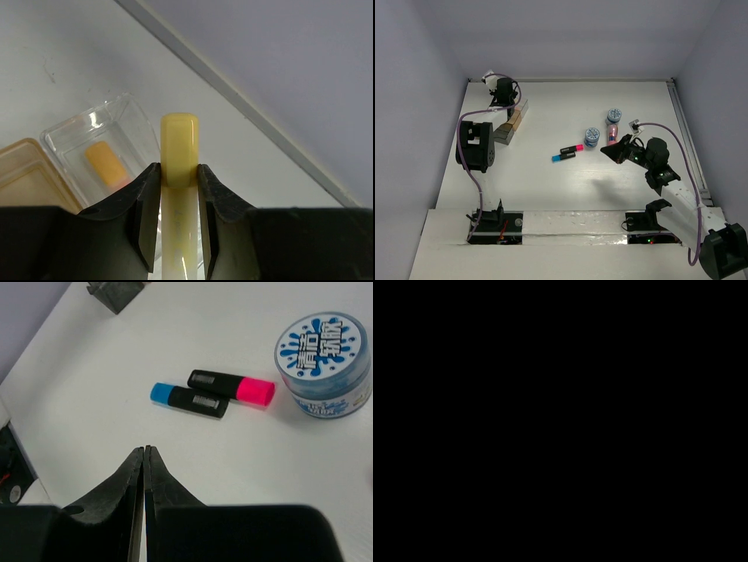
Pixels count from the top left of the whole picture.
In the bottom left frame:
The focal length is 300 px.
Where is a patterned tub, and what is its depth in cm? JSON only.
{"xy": [322, 364], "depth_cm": 21.5}
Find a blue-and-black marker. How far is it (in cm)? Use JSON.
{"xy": [189, 401], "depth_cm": 34.8}
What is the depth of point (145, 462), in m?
0.119
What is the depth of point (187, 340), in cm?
40.9
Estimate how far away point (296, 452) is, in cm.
26.9
